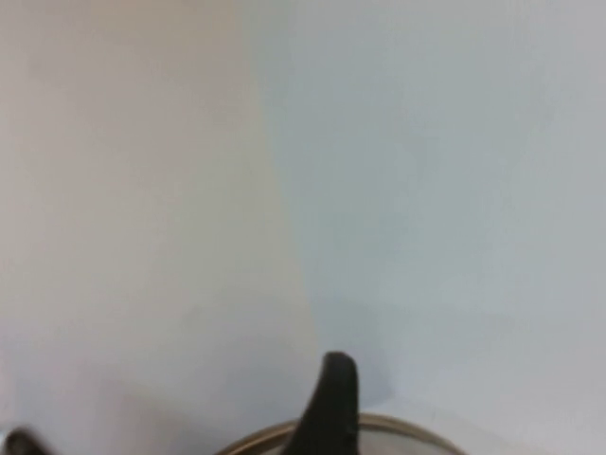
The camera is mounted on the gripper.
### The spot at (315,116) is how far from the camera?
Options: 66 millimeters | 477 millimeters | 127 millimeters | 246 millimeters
477 millimeters

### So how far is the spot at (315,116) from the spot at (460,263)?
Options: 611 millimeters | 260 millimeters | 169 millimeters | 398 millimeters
169 millimeters

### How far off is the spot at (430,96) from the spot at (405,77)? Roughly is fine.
25 millimeters

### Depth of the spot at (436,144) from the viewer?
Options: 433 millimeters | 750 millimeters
433 millimeters

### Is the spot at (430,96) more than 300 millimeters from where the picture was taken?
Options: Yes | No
Yes

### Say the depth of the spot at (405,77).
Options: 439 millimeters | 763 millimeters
439 millimeters

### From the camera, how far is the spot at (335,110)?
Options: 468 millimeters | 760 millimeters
468 millimeters

